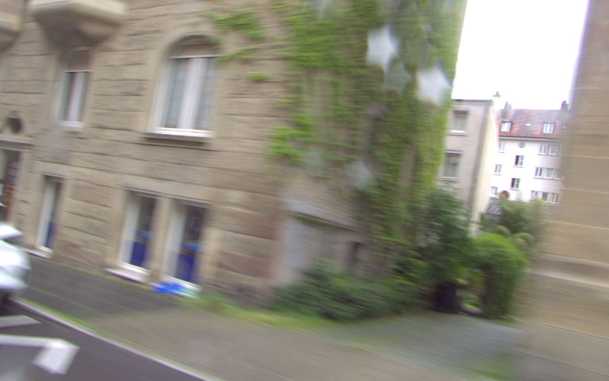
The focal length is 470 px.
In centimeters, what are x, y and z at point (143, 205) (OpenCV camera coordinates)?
(-340, 30, 959)

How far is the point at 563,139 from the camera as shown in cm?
627

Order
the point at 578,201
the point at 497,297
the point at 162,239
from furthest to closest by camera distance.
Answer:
the point at 497,297
the point at 162,239
the point at 578,201

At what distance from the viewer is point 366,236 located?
452 inches

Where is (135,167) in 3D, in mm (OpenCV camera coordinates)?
(-3363, -436, 9079)

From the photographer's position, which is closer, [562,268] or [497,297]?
[562,268]

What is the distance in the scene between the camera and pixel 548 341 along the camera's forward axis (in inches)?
214

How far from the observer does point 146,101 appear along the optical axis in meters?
9.16

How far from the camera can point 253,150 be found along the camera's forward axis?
7.78m

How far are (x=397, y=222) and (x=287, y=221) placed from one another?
21.2 feet

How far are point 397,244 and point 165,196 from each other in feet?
26.2

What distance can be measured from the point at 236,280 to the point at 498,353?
226 inches

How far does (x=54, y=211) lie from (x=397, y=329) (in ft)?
27.8

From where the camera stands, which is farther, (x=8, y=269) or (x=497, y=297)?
(x=497, y=297)

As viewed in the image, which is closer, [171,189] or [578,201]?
[578,201]

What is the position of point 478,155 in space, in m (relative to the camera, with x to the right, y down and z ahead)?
(10.39, -1.94, 28.89)

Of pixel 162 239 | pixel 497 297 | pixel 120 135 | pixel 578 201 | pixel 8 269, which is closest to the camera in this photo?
pixel 8 269

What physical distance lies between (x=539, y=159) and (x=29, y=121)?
195 feet

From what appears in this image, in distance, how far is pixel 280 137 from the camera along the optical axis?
7.54m

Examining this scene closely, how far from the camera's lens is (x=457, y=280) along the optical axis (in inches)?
710

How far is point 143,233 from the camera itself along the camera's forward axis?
31.8 ft

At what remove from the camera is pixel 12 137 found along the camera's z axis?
11189 millimetres

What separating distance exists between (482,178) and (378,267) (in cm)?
1889
